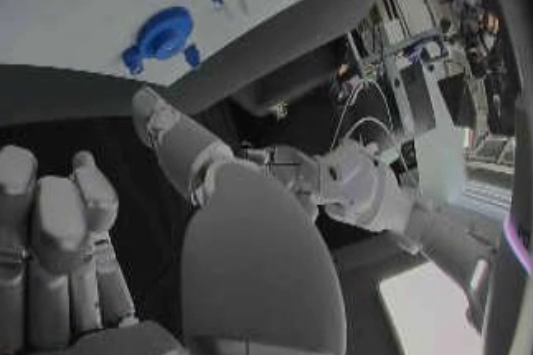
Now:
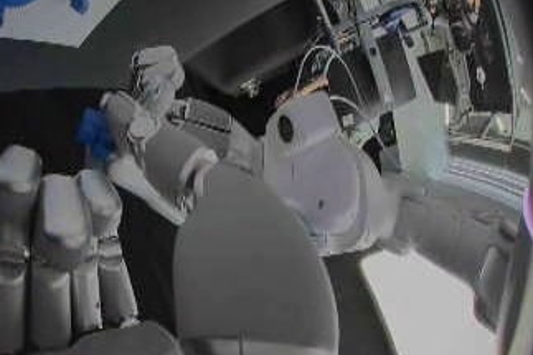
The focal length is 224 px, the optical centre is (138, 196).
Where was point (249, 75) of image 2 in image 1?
[279, 99]
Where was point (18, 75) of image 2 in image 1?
[113, 104]
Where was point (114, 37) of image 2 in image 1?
[193, 78]
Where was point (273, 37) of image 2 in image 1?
[303, 65]
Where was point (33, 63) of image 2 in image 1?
[128, 96]
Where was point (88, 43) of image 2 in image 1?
[173, 82]
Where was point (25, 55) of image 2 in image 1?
[127, 89]
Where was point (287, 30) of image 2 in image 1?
[317, 59]
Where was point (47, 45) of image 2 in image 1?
[145, 83]
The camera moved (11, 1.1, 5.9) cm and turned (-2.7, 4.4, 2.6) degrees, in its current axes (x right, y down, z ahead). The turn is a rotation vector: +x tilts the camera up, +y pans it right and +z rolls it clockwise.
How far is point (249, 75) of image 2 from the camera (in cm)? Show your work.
Match in image 1: (279, 99)
Lens distortion: too large to triangulate
Estimated depth ~ 128.2 cm
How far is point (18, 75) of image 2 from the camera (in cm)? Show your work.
Match in image 1: (113, 104)
Lens distortion: too large to triangulate
Estimated depth ~ 29.9 cm
